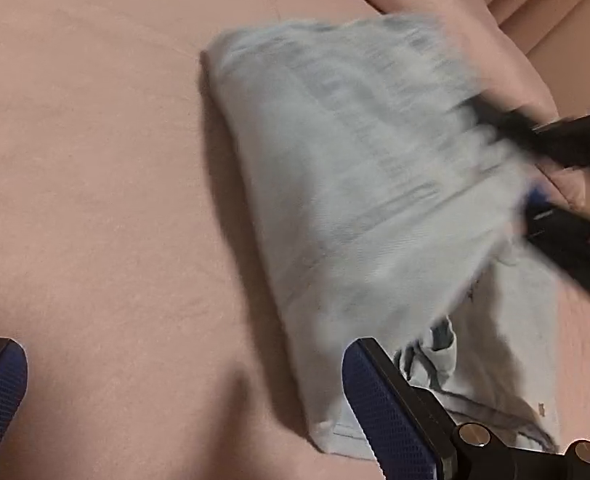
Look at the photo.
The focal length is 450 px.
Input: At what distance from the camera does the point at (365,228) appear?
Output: Its depth is about 15.9 centimetres.
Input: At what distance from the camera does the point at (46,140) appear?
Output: Its depth is about 14.7 centimetres.
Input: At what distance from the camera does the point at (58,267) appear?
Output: Its depth is about 12.9 centimetres.
